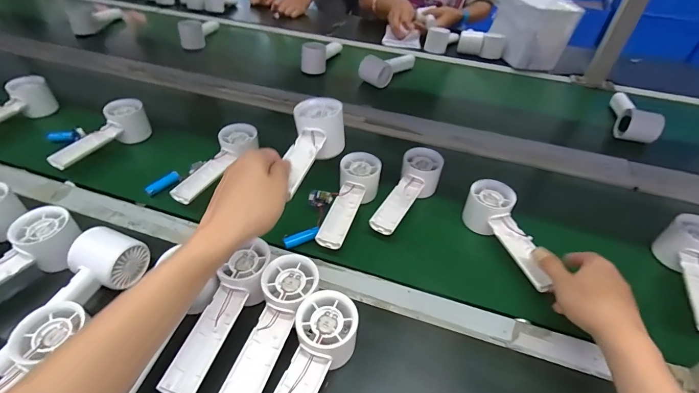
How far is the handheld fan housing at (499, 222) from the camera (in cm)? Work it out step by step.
Edge pixels: (464, 205), (552, 285)
True span ≈ 15.4 cm
Span in pixels = sqrt((552 - 464)^2 + (285 - 205)^2) = 119 px
Focal length ≈ 360 px
Distance = focal length * true span / span in pixels = 360 * 15.4 / 119 = 46.6 cm
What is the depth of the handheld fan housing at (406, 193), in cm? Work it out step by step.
Edge pixels: (431, 149), (385, 235)
True span ≈ 13.8 cm
Span in pixels = sqrt((431 - 385)^2 + (235 - 149)^2) = 98 px
Distance = focal length * true span / span in pixels = 360 * 13.8 / 98 = 50.7 cm
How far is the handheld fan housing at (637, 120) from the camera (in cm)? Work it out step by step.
Edge pixels: (614, 122), (665, 122)
True span ≈ 10.1 cm
Span in pixels = 665 - 614 = 51 px
Distance = focal length * true span / span in pixels = 360 * 10.1 / 51 = 71.3 cm
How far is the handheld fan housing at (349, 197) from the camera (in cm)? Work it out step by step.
Edge pixels: (366, 152), (334, 250)
True span ≈ 14.2 cm
Span in pixels = sqrt((366 - 334)^2 + (250 - 152)^2) = 103 px
Distance = focal length * true span / span in pixels = 360 * 14.2 / 103 = 49.6 cm
